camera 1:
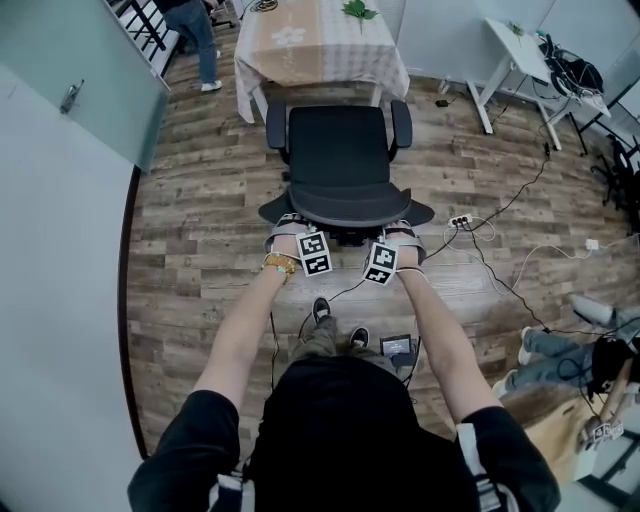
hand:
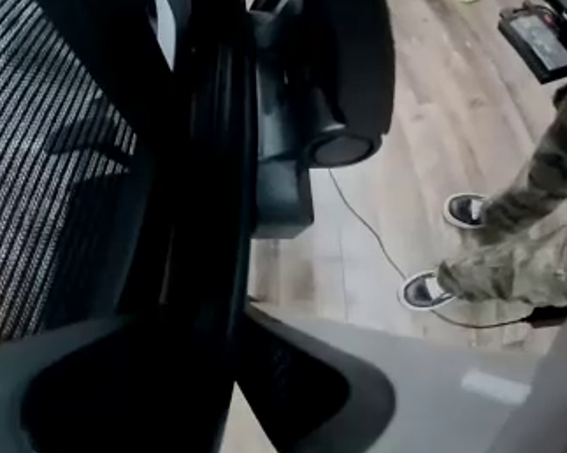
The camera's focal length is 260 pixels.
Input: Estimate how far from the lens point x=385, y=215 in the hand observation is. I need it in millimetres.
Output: The camera sees point x=385, y=215 in the hand observation at a depth of 938 millimetres.
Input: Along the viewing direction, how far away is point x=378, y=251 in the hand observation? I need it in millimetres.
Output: Relative to the camera, point x=378, y=251 in the hand observation sits at a depth of 918 millimetres.
